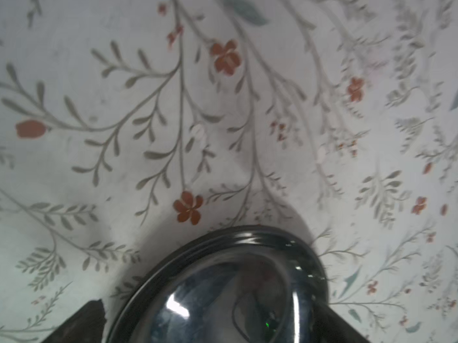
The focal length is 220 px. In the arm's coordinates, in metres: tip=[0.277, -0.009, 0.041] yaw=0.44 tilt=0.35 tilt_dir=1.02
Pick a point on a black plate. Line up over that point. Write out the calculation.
Black plate: at (215, 315)
Going straight down, the gripper lands at: (187, 271)
Error right in the picture ≈ 0.019 m
Error up in the picture ≈ -0.038 m
Picture right, in the arm's axes = (cos(yaw), sin(yaw)) = (cos(0.44), sin(0.44)) = (0.905, 0.426)
Picture up, in the arm's axes = (-sin(yaw), cos(yaw)) = (-0.426, 0.905)
Move = error right × picture right + error up × picture up = 0.019 × (0.905, 0.426) + (-0.038) × (-0.426, 0.905) = (0.033, -0.026) m
Goal = tip + move = (0.277, -0.009) + (0.033, -0.026) = (0.310, -0.035) m
Length of the move = √(0.033² + (-0.026)²) = 0.042 m
Lined up before the move (within 0.02 m)? 0.042 ≥ 0.02, so no
